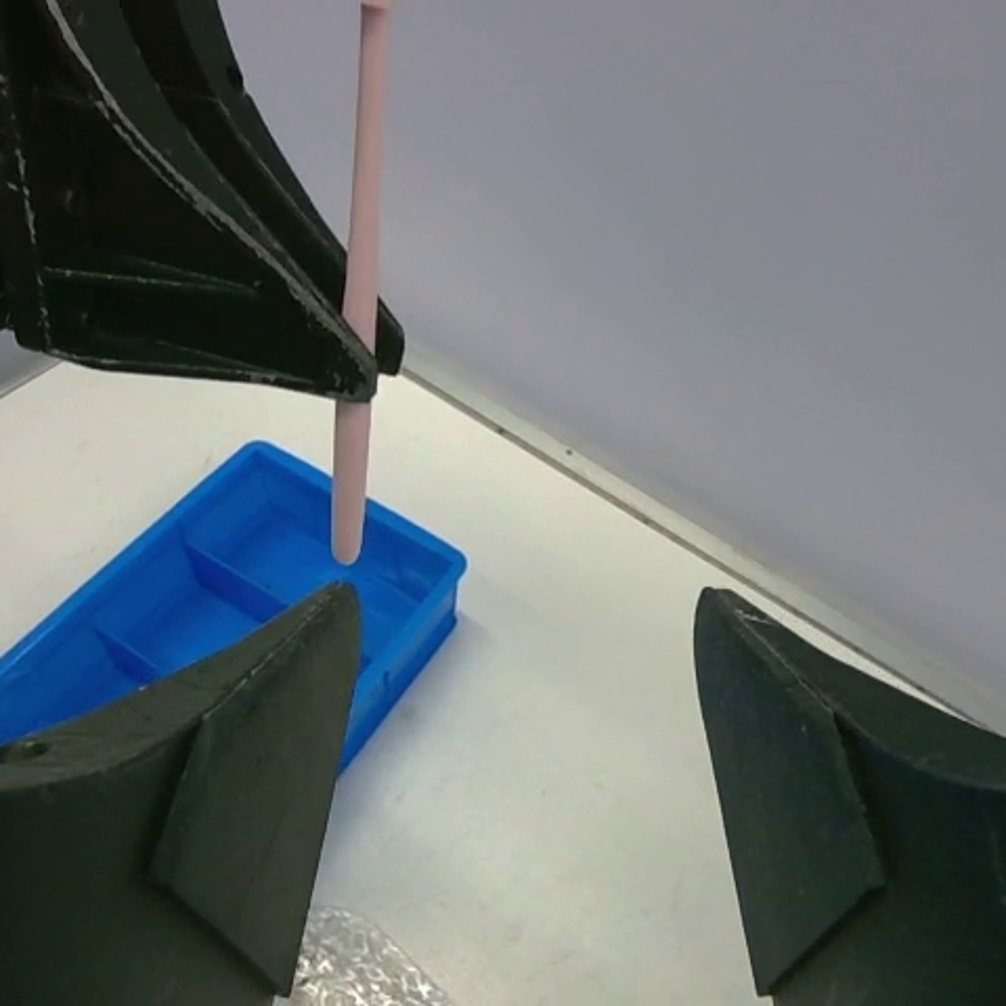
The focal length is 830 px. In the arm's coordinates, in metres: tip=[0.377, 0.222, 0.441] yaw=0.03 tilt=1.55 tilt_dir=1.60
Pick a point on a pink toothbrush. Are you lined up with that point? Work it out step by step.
Pink toothbrush: at (361, 277)
Spot straight below the gripper: (465, 996)
Gap right in the picture ≈ -0.042 m
Gap up in the picture ≈ 0.094 m
Picture right, in the arm's axes = (cos(yaw), sin(yaw)) = (cos(0.03), sin(0.03)) = (1.000, 0.030)
Picture up, in the arm's axes = (-sin(yaw), cos(yaw)) = (-0.030, 1.000)
Move = gap right × picture right + gap up × picture up = -0.042 × (1.000, 0.030) + 0.094 × (-0.030, 1.000) = (-0.045, 0.093) m
Goal = tip + move = (0.377, 0.222) + (-0.045, 0.093) = (0.332, 0.315) m
Distance to move = √((-0.045)² + 0.093²) = 0.103 m
Lined up (within 0.02 m)? 0.103 ≥ 0.02, so no
